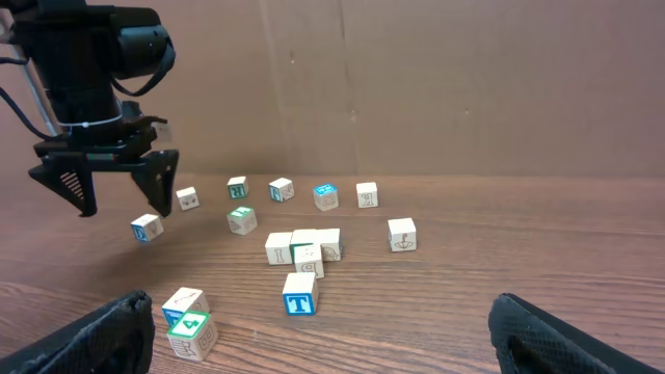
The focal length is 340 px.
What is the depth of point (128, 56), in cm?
33.9
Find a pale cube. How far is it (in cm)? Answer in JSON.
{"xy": [400, 226], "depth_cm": 41.5}
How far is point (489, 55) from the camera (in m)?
0.510
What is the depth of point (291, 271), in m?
0.408
